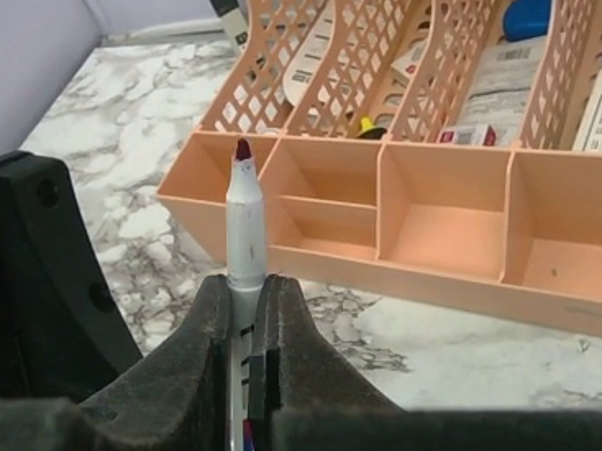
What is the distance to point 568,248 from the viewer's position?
0.413 m

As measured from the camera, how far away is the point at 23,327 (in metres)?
0.181

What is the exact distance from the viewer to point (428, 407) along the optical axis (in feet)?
1.282

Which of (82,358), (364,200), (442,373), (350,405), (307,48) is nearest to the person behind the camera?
(350,405)

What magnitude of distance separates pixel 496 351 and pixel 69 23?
2.272 ft

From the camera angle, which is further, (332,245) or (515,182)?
(332,245)

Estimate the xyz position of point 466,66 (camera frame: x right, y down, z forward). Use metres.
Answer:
(0.132, -0.127, 0.517)

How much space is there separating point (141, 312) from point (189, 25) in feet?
1.319

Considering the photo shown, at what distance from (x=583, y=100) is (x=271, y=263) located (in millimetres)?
258

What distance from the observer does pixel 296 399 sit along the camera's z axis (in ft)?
0.259

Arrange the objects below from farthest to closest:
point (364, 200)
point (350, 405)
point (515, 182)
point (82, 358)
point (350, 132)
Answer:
point (350, 132) > point (364, 200) > point (515, 182) > point (82, 358) > point (350, 405)

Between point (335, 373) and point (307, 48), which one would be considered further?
point (307, 48)

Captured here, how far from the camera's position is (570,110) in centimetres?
47.1

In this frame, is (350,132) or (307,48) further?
(307,48)

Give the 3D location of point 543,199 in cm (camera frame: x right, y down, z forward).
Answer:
(14.5, -1.6, 38.9)

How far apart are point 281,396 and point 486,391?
1.086ft

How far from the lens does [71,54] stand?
0.838m

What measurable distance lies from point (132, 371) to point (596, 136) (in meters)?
0.388

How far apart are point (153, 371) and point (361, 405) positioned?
0.099 feet

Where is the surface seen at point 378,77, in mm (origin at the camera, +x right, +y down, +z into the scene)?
(67, -128, 559)

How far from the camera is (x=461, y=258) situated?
0.411 metres

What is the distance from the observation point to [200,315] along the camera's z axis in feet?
0.376

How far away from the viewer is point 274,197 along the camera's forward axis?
45.0cm
